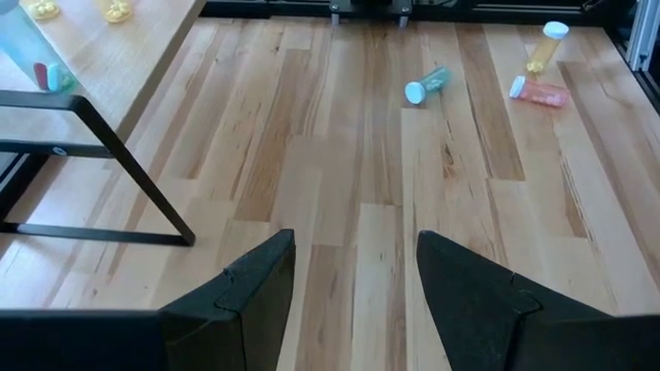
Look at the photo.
As the camera sees it, are both 'the gripper isn't right of the yellow bottle at pixel (555, 30)' and 'the yellow bottle at pixel (555, 30) isn't left of the gripper' true?
1: yes
2: no
1
After turning this image a quarter turn clockwise, is the round white cap at pixel (416, 92) above or below the yellow bottle at pixel (555, 30)?
1: above
2: below
1
With a gradient filter shading the lower part of the frame, which of the round white cap at pixel (416, 92) or the yellow bottle at pixel (555, 30) receives heavier shading?
1: the yellow bottle
2: the round white cap
2
